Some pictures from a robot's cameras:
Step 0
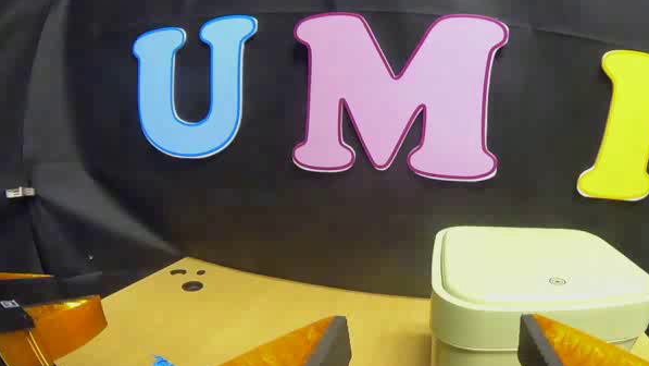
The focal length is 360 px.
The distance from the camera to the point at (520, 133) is 493 millimetres.
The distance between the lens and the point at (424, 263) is 648 millimetres.
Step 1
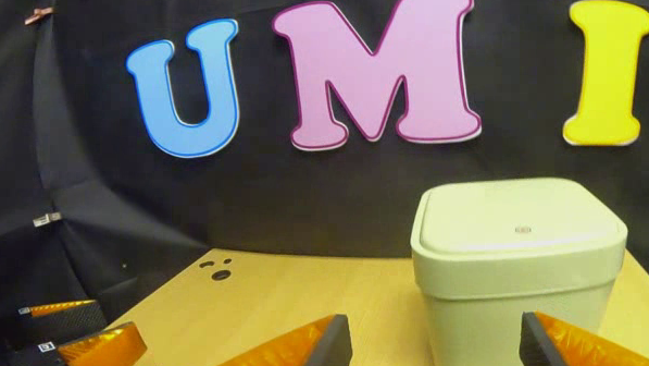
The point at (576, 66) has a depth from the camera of 442 millimetres.
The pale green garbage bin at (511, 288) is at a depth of 248 millimetres.
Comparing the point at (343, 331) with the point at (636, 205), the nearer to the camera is the point at (343, 331).
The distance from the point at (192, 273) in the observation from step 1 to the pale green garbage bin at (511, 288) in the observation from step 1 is 861 millimetres.
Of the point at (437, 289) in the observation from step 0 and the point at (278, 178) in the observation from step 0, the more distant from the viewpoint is the point at (278, 178) in the observation from step 0.
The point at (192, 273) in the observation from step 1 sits 898 millimetres from the camera.
